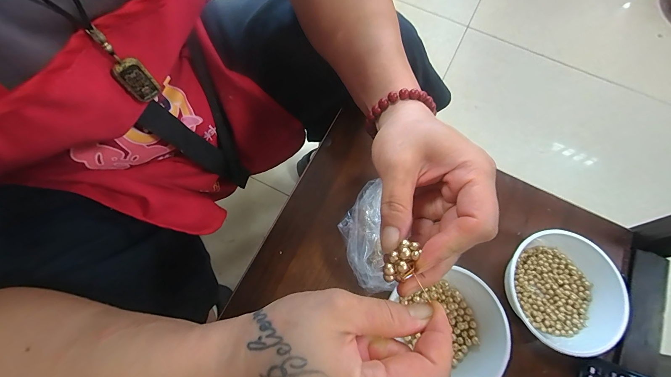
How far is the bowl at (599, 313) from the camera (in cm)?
31.0
